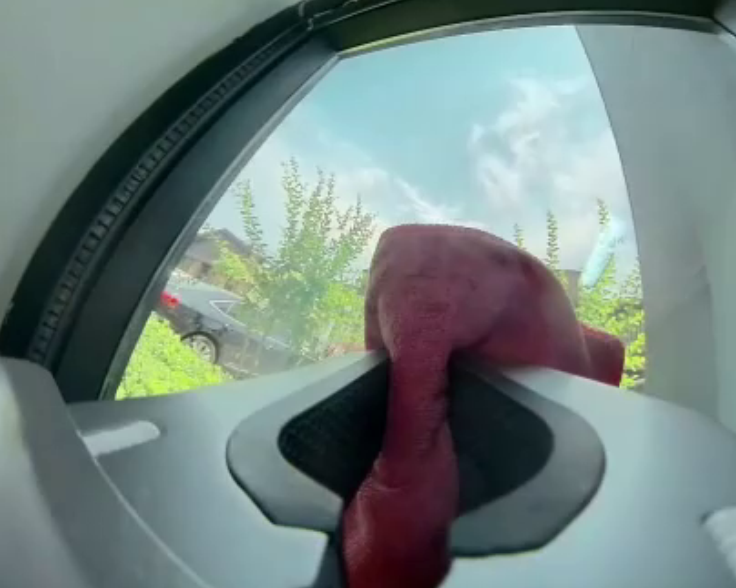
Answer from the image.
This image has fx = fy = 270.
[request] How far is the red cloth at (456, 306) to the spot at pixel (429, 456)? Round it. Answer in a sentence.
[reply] The distance of the red cloth at (456, 306) from the spot at pixel (429, 456) is about 0.06 m.
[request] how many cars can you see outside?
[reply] just one
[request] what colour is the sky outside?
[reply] it's blue with some white clouds.
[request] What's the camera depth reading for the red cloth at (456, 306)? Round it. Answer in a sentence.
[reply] The red cloth at (456, 306) is at a depth of 0.10 m.
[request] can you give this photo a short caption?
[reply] red cloth by a window
